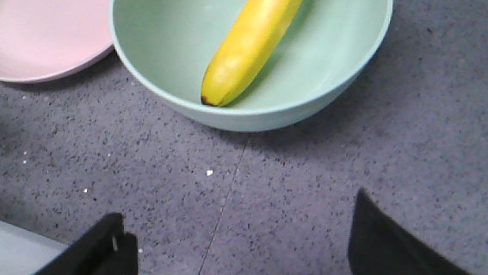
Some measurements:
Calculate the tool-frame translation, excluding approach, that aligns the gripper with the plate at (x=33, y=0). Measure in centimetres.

left by 21.1 cm, then up by 3.5 cm

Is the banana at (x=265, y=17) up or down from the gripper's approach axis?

up

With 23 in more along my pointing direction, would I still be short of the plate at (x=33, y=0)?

no

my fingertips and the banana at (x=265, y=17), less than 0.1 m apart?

no

